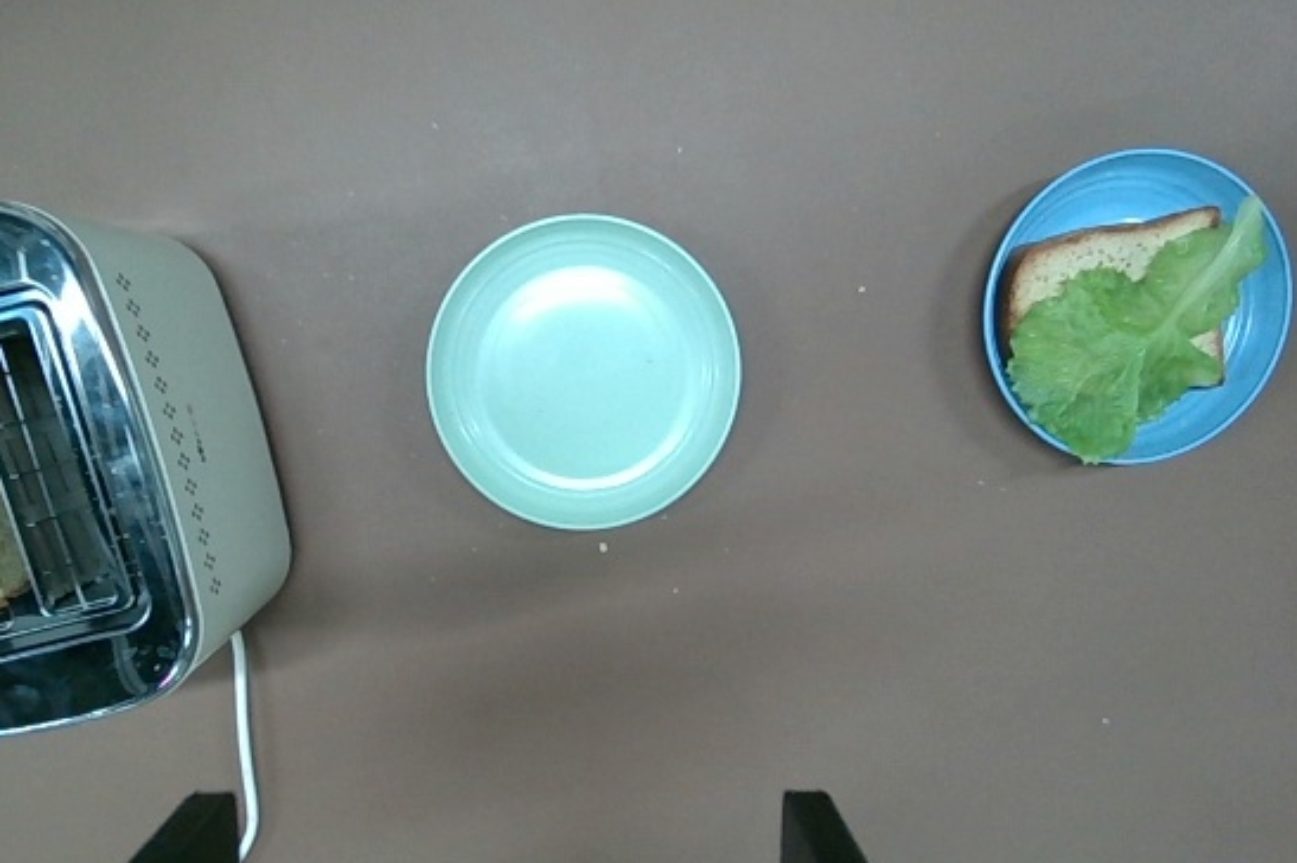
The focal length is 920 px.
To reach the lettuce at pixel (1103, 356) starting at the toaster at pixel (77, 340), which would be the wrong way to move in the image, right or left?
left
Camera's view: is leftward or rightward the way to push the lettuce at pixel (1103, 356) so it ends up touching the toaster at pixel (77, 340)?
leftward
